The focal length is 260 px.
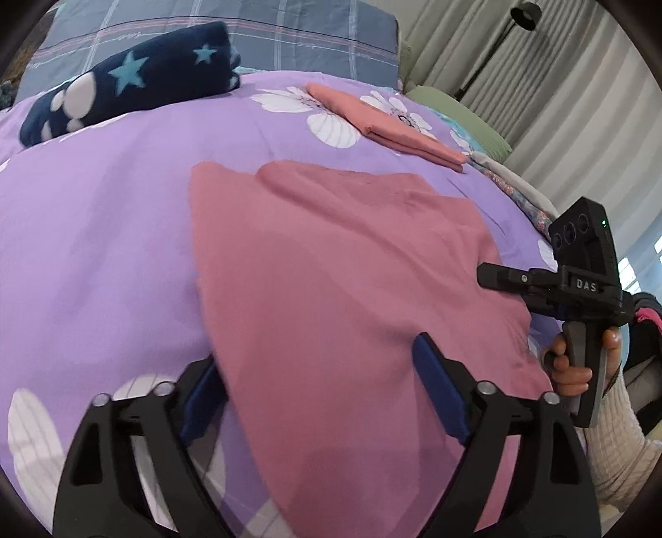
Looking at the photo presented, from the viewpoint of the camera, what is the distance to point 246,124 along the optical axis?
0.646ft

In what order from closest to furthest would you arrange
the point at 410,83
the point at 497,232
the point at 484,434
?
the point at 484,434, the point at 497,232, the point at 410,83

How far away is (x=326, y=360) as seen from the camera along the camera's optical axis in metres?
0.096

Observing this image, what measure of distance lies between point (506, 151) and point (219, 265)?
3.624 ft

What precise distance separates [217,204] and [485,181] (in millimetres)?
416

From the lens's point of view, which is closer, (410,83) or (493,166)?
(493,166)

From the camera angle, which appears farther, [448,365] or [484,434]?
[448,365]

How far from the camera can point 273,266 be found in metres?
0.110

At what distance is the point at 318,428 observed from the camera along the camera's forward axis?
3.13 inches

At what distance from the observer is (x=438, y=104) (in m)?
0.886

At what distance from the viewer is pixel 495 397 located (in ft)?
0.202

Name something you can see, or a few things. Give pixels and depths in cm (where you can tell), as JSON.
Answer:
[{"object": "purple flowered bedspread", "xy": [103, 215]}, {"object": "folded salmon cloth", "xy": [384, 120]}, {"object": "folded navy star blanket", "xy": [132, 91]}, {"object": "dusty pink garment", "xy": [339, 265], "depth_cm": 12.6}, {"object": "grey plaid pillow", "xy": [289, 37]}]

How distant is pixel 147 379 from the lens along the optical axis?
74 millimetres

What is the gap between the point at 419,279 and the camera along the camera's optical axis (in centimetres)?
14.2

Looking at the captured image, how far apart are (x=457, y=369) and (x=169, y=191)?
17.3 centimetres

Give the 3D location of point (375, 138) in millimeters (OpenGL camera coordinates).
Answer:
(52, 146, -255)

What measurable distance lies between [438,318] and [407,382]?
0.042 meters

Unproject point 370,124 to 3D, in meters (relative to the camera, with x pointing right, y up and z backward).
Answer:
(0.046, 0.159, -0.247)
